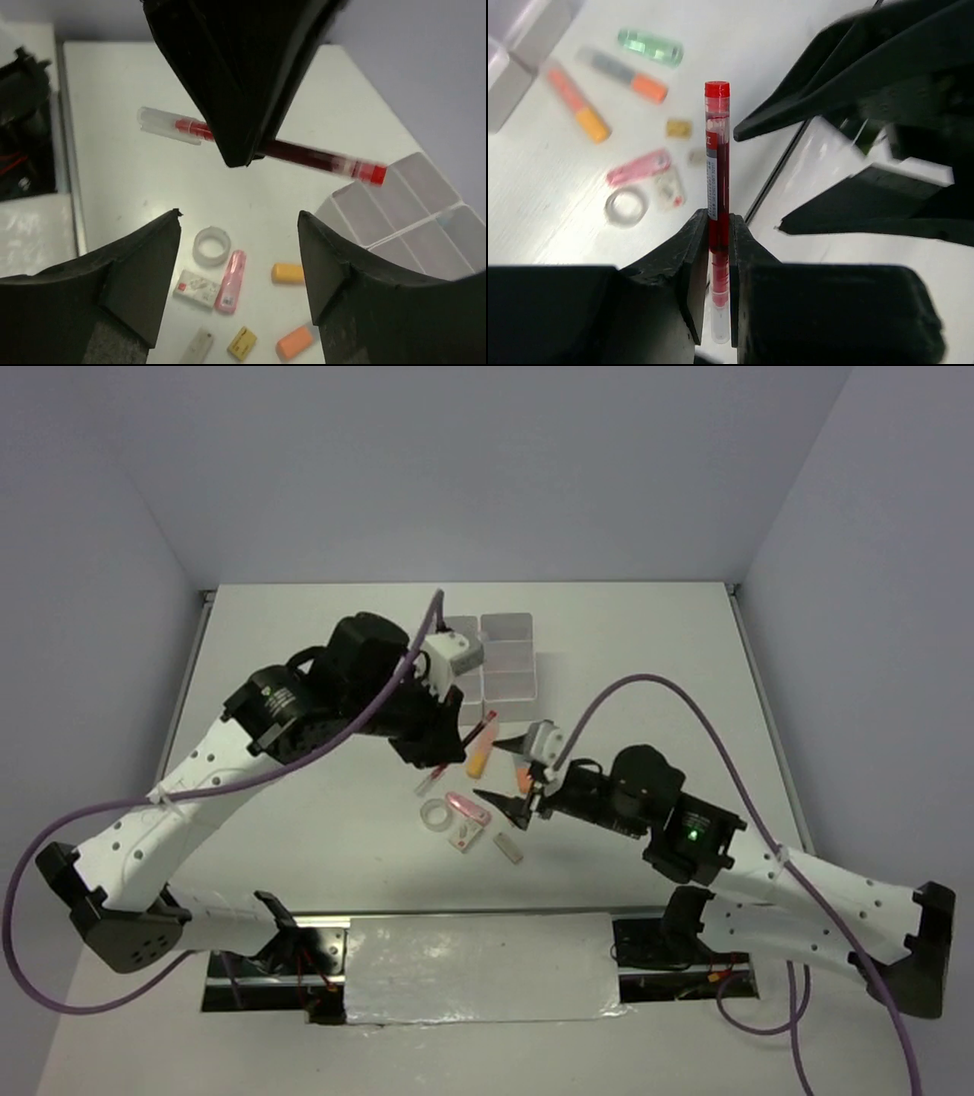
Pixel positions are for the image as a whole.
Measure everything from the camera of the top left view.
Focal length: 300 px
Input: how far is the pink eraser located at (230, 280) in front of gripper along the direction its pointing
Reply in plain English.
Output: In the pointing direction, the distance still to close between the jaws and the pink eraser located at (230, 280) is 7.0cm.
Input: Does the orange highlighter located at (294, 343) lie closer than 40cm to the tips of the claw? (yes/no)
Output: Yes.
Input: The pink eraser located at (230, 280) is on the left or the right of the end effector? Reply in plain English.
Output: Relative to the gripper, the pink eraser located at (230, 280) is on the left.
